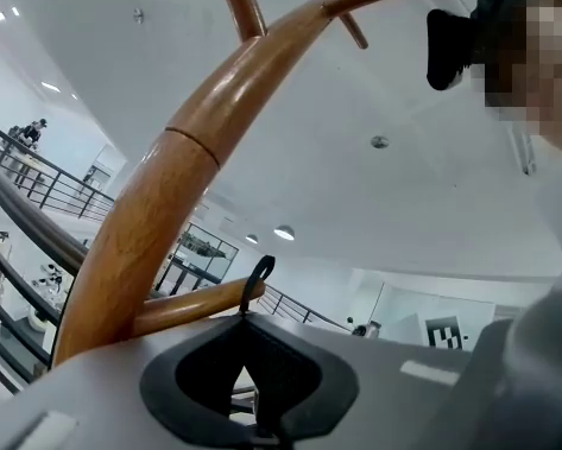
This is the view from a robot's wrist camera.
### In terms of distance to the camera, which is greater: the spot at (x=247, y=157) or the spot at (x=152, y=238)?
spot at (x=247, y=157)

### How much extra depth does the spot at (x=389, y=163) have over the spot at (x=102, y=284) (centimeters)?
257

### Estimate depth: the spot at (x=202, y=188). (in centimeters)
7

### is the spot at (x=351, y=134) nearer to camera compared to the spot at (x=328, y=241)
Yes.

